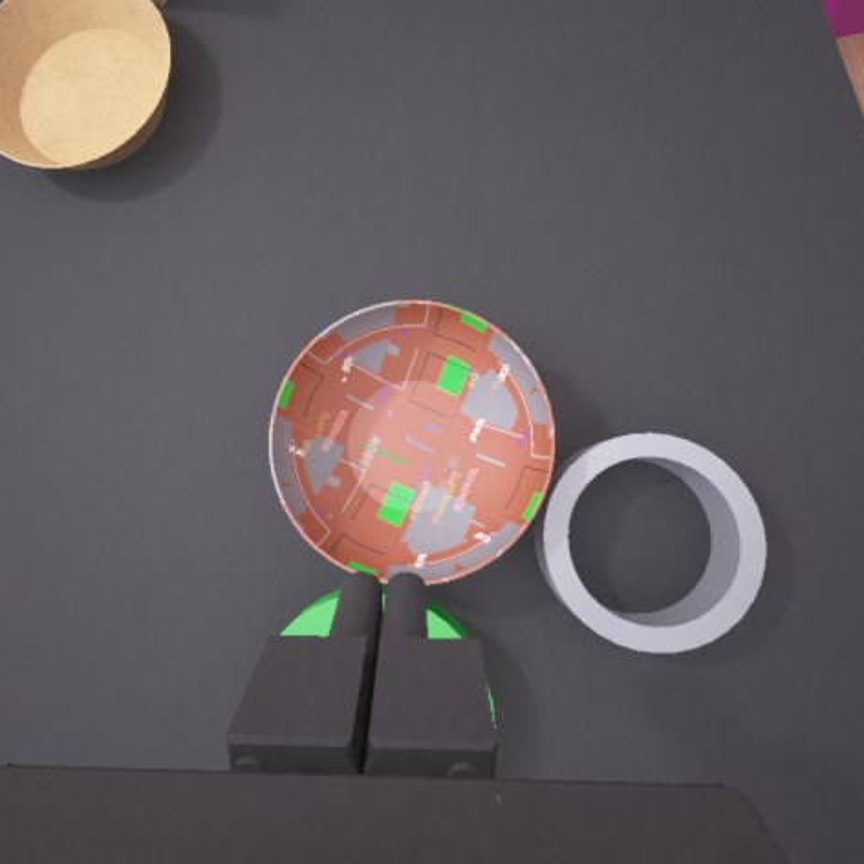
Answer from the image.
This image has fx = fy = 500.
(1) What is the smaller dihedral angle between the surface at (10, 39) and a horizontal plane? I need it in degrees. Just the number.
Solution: 57
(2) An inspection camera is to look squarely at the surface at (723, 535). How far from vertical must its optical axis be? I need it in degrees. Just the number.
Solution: 90
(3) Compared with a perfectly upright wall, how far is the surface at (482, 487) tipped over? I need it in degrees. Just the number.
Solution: 53
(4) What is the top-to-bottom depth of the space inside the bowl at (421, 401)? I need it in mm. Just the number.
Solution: 38
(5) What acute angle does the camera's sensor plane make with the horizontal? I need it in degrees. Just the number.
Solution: 6
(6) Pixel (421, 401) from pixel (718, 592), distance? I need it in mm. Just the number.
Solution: 164
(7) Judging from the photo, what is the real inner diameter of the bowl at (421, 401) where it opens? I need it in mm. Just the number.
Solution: 125
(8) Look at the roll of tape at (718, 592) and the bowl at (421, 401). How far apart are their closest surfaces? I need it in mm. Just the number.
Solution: 10
